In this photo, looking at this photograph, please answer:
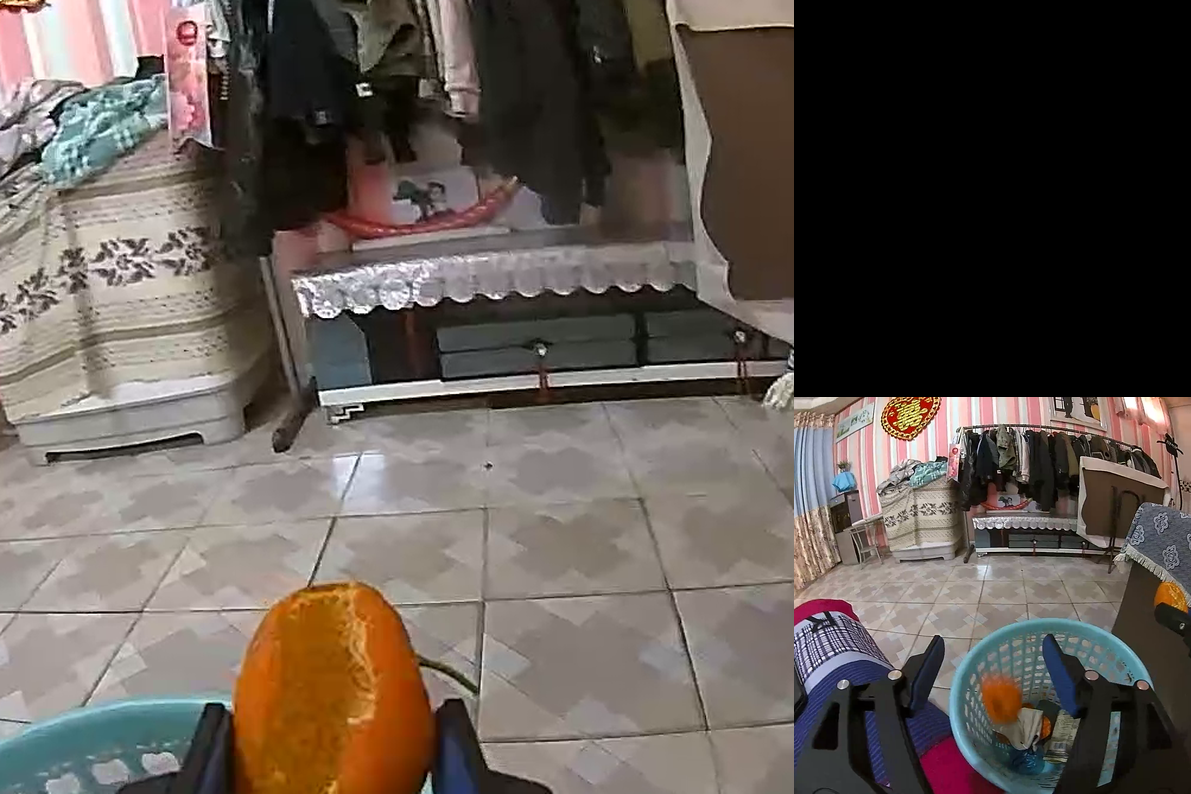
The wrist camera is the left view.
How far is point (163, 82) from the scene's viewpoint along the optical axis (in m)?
1.702

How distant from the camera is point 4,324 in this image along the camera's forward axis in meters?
1.821

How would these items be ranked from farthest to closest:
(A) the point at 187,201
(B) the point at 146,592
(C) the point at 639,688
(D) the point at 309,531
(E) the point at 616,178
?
1. (E) the point at 616,178
2. (A) the point at 187,201
3. (D) the point at 309,531
4. (B) the point at 146,592
5. (C) the point at 639,688

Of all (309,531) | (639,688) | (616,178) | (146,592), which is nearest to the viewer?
(639,688)

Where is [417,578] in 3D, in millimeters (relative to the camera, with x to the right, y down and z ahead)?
(36, 303, 1205)

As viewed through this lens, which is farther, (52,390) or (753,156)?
(52,390)

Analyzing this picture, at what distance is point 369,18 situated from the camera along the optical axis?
1.454 metres

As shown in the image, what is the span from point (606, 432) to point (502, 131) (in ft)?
2.357

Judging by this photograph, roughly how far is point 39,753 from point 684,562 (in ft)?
3.592

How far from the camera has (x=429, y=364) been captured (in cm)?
185.2

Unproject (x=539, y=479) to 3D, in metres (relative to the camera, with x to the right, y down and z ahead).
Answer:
(0.295, 0.164, 1.478)

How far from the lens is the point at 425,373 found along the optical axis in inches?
73.24

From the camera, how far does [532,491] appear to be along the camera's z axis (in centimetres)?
143.5

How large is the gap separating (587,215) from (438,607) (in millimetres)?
1265

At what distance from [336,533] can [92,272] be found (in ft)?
3.188

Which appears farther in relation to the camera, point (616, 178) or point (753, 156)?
point (616, 178)

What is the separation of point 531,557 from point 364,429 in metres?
0.740

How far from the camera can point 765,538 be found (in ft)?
3.830

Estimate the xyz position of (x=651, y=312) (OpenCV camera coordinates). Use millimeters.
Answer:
(634, -226, 1748)

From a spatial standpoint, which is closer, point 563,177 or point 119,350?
point 563,177

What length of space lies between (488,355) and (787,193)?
83.4 cm

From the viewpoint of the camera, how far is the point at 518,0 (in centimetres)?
142.6

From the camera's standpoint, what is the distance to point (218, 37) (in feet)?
4.975
